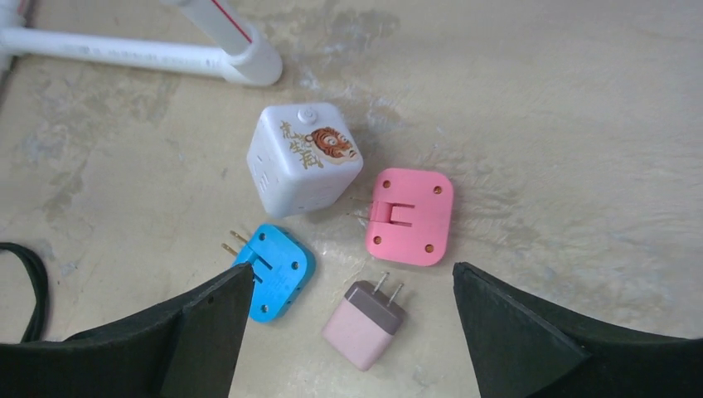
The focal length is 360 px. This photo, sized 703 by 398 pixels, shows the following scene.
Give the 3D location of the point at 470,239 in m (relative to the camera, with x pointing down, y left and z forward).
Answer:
(0.024, -0.077, 0.247)

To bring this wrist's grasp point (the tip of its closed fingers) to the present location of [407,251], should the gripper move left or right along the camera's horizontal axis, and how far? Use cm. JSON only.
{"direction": "right", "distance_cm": 3.5}

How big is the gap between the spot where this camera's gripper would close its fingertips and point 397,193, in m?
0.111

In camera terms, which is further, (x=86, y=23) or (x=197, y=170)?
(x=86, y=23)

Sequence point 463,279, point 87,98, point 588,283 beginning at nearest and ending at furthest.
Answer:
point 463,279 → point 588,283 → point 87,98

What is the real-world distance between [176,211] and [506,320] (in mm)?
303

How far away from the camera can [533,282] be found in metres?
0.231

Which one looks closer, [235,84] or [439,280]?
[439,280]

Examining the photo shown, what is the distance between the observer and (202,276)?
0.302 meters

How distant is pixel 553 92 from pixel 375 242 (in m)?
0.161

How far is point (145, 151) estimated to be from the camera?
0.344 m

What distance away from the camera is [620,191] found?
0.742 feet

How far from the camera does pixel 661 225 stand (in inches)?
8.54

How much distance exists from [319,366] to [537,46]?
0.280 metres

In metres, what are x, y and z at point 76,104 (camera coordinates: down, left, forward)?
(-0.108, 0.303, 0.383)

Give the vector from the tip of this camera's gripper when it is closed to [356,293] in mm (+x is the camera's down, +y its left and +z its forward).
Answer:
(32, -1, 87)

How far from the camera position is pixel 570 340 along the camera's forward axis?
68 millimetres

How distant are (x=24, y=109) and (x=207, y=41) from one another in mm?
247

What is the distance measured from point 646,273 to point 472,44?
0.193 metres

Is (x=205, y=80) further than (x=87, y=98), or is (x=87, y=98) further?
(x=87, y=98)

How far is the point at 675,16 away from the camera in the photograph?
0.770ft

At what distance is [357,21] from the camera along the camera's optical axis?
11.90 inches

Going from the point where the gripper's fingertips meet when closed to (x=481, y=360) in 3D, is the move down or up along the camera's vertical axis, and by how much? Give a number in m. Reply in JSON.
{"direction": "down", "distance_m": 0.024}

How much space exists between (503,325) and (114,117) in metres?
0.410

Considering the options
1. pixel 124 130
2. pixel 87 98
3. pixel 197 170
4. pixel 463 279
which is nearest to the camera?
pixel 463 279

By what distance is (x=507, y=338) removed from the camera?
9.5 centimetres

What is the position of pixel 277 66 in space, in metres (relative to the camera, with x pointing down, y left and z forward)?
(-0.113, 0.067, 0.296)
